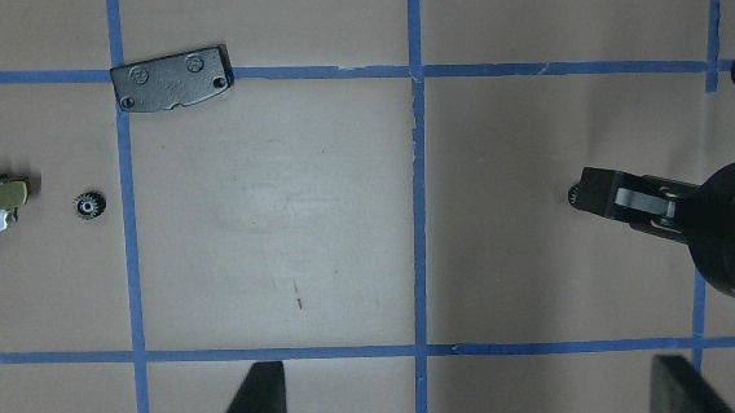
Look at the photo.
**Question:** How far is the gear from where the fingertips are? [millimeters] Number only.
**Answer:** 432

